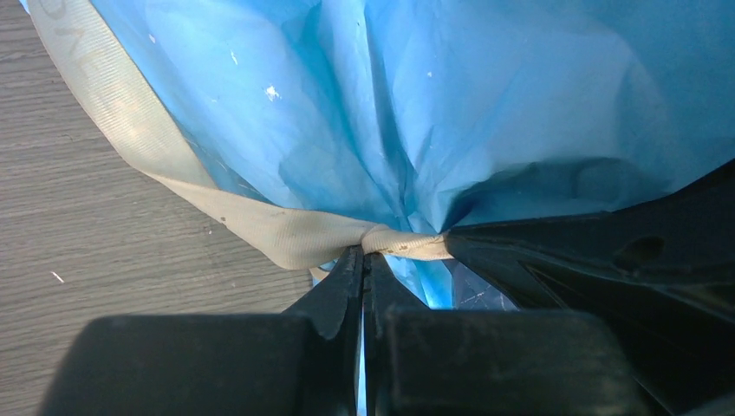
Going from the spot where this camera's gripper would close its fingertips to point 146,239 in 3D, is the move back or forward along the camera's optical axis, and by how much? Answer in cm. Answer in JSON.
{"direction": "forward", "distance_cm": 3.5}

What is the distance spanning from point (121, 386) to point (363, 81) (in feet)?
0.405

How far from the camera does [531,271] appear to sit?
0.345 ft

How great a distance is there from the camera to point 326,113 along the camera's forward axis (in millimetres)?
134

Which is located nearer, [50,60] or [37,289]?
[50,60]

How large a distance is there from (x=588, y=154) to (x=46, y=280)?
23.7 cm

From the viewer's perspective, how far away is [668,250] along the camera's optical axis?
6.6 cm

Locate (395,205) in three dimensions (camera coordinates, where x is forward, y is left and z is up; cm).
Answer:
(14.2, -1.1, 0.2)

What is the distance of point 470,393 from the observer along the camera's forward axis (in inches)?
1.19

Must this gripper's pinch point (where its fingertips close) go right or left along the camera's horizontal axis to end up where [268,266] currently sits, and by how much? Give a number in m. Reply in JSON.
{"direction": "left", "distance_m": 0.050}

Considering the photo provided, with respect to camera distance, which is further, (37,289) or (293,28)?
(37,289)

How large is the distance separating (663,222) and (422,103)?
74 millimetres

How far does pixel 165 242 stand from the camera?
0.610 feet

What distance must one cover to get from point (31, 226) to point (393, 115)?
178 millimetres

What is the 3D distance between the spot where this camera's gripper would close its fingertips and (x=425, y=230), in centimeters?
2.9

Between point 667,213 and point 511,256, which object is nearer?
point 667,213

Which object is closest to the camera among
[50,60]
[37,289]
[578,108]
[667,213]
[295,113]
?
[667,213]

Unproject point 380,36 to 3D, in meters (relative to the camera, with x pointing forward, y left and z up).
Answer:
(0.130, -0.005, 0.060)

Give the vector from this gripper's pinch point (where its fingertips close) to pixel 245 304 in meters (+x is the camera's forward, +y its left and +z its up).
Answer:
(0.051, 0.063, -0.033)

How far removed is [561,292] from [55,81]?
21.2 centimetres

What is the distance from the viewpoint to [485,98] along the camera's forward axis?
112 millimetres

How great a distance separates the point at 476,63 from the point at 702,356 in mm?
89

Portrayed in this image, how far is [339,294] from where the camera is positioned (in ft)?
0.306

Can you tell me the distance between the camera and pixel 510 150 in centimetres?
10.9

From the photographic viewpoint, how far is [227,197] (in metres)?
0.140

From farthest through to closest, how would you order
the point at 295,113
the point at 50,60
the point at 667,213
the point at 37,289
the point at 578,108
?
the point at 37,289
the point at 50,60
the point at 295,113
the point at 578,108
the point at 667,213

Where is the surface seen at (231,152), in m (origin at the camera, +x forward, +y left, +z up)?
(0.132, 0.048, 0.021)
